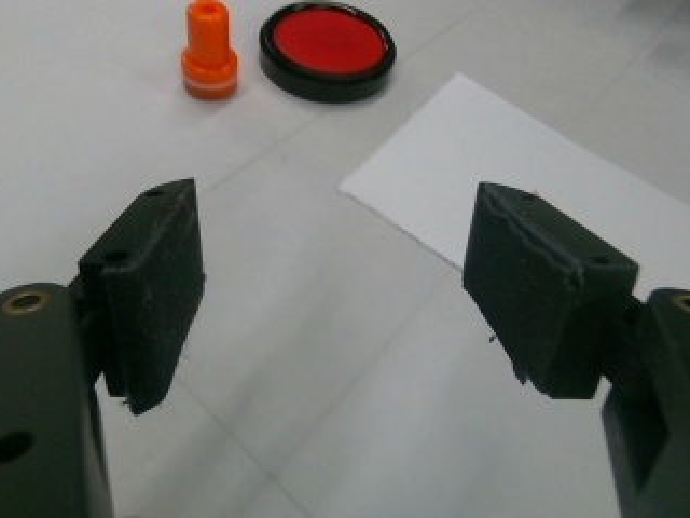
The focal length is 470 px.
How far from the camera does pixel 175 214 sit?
92 mm

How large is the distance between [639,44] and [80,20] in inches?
12.87

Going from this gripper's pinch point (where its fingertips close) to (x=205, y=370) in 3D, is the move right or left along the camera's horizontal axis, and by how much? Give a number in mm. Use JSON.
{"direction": "left", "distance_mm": 39}

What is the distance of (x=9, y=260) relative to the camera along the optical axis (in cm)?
15.1

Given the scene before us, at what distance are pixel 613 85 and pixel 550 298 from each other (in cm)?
24.2

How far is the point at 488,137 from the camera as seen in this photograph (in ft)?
0.758

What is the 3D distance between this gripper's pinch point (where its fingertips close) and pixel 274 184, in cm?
9.1

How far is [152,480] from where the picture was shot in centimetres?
12.5

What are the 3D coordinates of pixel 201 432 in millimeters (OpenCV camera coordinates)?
(-42, 51, 134)

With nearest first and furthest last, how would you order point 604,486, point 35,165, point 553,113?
point 604,486
point 35,165
point 553,113

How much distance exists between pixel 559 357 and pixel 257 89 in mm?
186

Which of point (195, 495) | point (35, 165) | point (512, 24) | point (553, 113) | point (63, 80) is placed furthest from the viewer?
point (512, 24)

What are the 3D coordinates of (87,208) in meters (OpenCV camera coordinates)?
(-0.097, -0.019, 0.168)

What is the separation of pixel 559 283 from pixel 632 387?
0.019 m

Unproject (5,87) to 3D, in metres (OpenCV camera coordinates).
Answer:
(-0.151, -0.076, 0.194)

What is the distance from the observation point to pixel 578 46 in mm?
292

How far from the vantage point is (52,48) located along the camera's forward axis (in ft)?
0.699

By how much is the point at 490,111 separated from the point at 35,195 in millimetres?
211

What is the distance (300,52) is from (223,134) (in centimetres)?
6.0

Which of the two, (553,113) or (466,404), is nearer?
(466,404)

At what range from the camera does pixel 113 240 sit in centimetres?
8.0

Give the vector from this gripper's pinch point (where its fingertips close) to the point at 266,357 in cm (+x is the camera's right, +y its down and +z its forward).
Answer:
(-2.1, 3.7, 4.3)

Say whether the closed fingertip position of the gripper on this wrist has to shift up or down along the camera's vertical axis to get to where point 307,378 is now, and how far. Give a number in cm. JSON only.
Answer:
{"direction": "down", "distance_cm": 4.3}

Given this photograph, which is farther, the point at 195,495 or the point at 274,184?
the point at 274,184

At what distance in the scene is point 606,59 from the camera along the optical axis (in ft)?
0.948

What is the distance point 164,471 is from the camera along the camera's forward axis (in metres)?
0.127

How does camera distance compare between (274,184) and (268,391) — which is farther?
(274,184)
